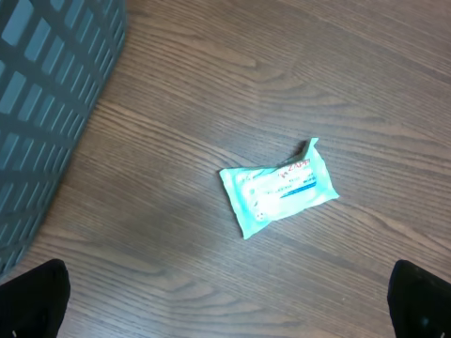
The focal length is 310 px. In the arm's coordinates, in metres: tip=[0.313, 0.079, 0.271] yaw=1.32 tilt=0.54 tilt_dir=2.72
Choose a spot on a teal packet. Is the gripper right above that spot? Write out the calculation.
Teal packet: pixel (279, 186)
Where the gripper would land: (199, 215)
Gap right in the image ≈ 0.090 m
Gap up in the image ≈ 0.034 m
Image right, in the arm's axes = (cos(yaw), sin(yaw)) = (cos(1.32), sin(1.32)) = (0.248, 0.969)
Image up, in the arm's axes = (-sin(yaw), cos(yaw)) = (-0.969, 0.248)
Move = gap right · image right + gap up · image up = 0.090 · (0.248, 0.969) + 0.034 · (-0.969, 0.248) = (-0.011, 0.096) m
New position = tip + move = (0.313, 0.079) + (-0.011, 0.096) = (0.302, 0.175) m
Length of the move = √((-0.011)² + 0.096²) = 0.097 m
Lined up (within 0.02 m)? 0.097 ≥ 0.02, so no
